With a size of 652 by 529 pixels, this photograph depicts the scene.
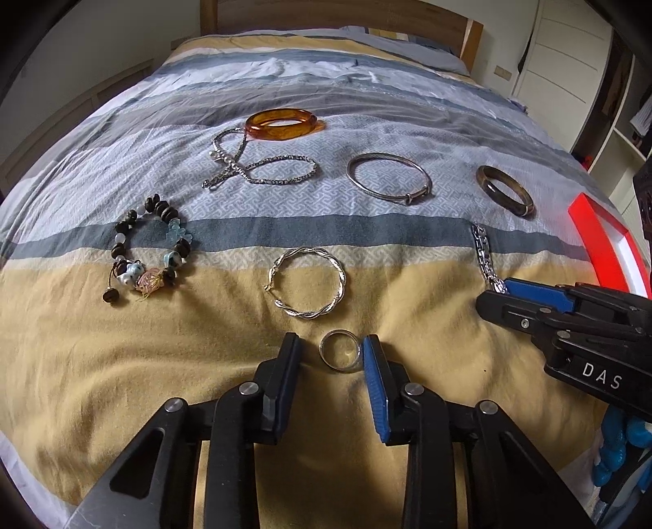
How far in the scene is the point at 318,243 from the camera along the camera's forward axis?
14.0 centimetres

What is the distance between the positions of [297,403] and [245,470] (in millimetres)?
48

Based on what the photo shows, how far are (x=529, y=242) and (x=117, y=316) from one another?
299mm

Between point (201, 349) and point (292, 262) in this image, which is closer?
point (201, 349)

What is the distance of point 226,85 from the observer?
33.7 cm

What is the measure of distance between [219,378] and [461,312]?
0.12 m

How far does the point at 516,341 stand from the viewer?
0.11 m

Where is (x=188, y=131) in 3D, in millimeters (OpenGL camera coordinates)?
(-164, 168, -218)

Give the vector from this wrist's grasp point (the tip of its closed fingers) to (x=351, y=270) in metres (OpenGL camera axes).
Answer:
(0.011, 0.038, -0.001)

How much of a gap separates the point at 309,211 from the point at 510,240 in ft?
0.52

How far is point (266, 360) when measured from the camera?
99 mm

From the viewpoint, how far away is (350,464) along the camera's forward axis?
3.01 inches

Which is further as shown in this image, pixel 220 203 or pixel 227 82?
pixel 227 82

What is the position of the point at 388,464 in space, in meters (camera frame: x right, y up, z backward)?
(0.022, -0.072, -0.075)

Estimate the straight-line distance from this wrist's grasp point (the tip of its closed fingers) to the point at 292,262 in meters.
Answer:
0.05

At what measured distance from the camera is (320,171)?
0.18 m

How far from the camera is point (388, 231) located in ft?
0.49

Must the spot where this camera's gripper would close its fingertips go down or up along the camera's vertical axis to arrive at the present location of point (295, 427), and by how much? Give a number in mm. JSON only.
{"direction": "down", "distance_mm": 24}

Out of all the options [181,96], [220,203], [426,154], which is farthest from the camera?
[181,96]

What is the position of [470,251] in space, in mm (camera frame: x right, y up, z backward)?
(92, 17, -148)

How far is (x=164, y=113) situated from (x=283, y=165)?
0.27m

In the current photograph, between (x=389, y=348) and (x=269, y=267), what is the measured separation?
72mm

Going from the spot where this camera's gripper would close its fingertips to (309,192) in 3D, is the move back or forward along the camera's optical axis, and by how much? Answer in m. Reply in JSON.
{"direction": "forward", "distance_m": 0.033}

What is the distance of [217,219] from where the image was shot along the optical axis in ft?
0.47

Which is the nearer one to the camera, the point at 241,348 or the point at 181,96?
the point at 241,348

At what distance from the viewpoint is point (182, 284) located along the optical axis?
0.12 meters

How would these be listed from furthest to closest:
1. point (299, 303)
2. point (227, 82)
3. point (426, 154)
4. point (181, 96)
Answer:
point (227, 82), point (181, 96), point (426, 154), point (299, 303)
